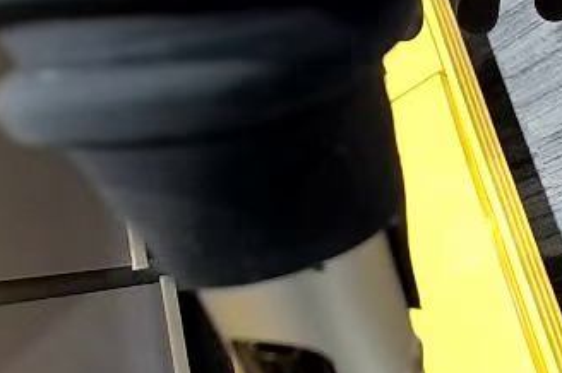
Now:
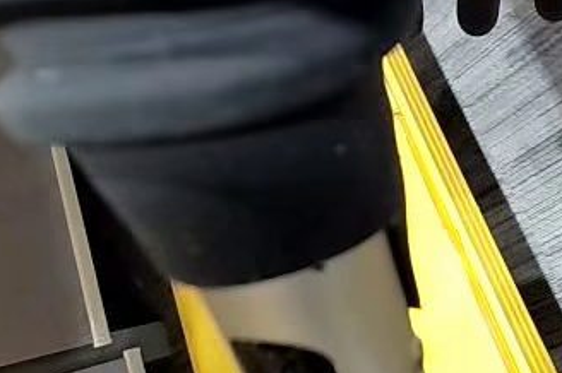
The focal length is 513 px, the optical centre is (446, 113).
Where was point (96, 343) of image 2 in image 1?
[134, 265]
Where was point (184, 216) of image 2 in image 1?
on the gripper
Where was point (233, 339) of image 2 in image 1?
on the gripper
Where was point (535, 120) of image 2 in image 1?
out of view
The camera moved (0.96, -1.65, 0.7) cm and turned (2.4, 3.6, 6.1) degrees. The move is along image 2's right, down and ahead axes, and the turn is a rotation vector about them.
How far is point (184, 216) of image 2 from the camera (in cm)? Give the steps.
Same point in image 1: it moves with the camera, so can't triangulate
Depth by eye ≈ 6.1 cm
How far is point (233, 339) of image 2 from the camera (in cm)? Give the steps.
Same point in image 1: it moves with the camera, so can't triangulate
Depth by eye ≈ 7.2 cm
